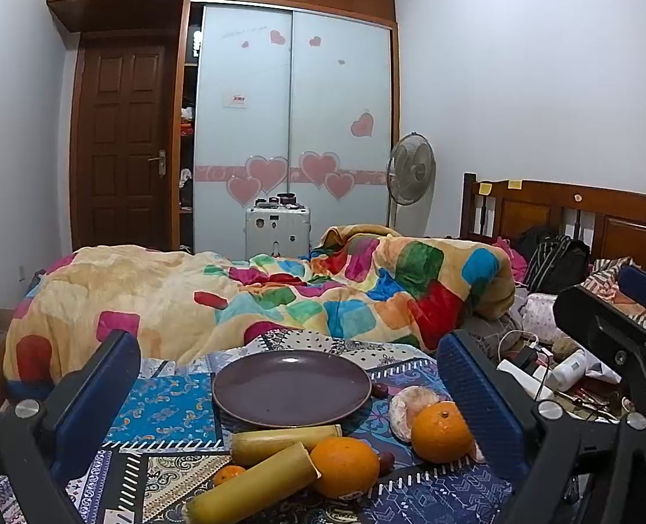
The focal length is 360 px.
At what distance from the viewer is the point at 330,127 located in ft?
7.649

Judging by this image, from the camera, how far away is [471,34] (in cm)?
163.8

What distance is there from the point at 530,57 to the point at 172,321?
1.812m

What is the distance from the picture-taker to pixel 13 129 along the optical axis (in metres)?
1.383

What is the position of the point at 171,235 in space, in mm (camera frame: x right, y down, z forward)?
(-941, -159, 2106)

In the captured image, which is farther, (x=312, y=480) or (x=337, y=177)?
(x=337, y=177)

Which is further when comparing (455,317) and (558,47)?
(558,47)

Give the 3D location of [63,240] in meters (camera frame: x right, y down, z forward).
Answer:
(-2.085, -0.127, 2.357)

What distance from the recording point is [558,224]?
4.330 ft

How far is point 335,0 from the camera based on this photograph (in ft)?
6.889

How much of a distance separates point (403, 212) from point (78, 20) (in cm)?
285.6

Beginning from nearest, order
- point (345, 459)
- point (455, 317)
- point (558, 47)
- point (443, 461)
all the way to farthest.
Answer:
point (345, 459)
point (443, 461)
point (455, 317)
point (558, 47)

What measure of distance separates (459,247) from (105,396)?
91.0 cm

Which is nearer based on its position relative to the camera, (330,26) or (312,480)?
(312,480)

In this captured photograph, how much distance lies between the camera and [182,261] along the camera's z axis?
109.8 cm

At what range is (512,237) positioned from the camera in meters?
1.581

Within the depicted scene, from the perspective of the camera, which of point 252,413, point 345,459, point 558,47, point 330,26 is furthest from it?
point 330,26

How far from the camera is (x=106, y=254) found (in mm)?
871

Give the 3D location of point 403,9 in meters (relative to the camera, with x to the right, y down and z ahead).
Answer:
(0.657, -1.883, 2.189)

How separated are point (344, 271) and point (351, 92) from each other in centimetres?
163.3

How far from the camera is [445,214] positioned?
6.914 ft

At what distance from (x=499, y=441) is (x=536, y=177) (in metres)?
1.712

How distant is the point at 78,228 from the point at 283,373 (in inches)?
106.98
